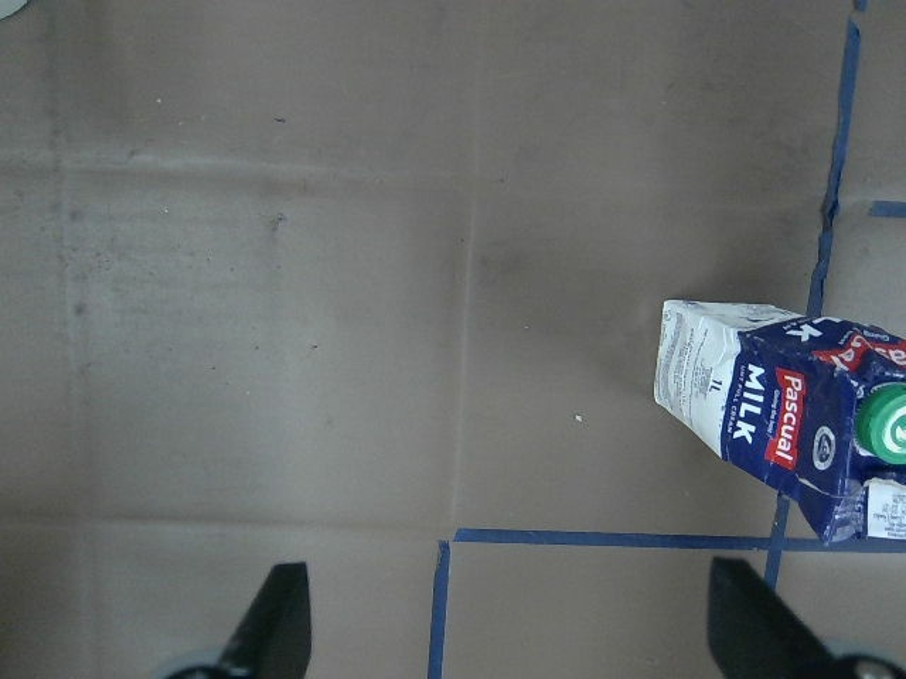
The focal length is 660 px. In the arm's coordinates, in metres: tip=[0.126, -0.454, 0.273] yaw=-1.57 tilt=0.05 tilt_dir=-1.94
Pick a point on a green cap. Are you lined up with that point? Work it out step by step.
Green cap: pixel (882, 413)
Where the gripper would land: (457, 378)
Error right in the picture: about 0.156 m
Error up in the picture: about 0.014 m (measured in the arm's xy plane; from this camera angle, the point appears below the landing spot)
Picture right, in the arm's axes = (cos(yaw), sin(yaw)) = (cos(-1.57), sin(-1.57)) = (0.001, -1.000)
Picture up, in the arm's axes = (-sin(yaw), cos(yaw)) = (1.000, 0.001)
Move = error right * picture right + error up * picture up = 0.156 * (0.001, -1.000) + 0.014 * (1.000, 0.001) = (0.014, -0.156) m
Goal = tip + move = (0.126, -0.454) + (0.014, -0.156) = (0.140, -0.610) m
Length of the move = sqrt(0.014^2 + (-0.156)^2) = 0.157 m
Lined up (within 0.02 m)? 0.157 >= 0.02, so no
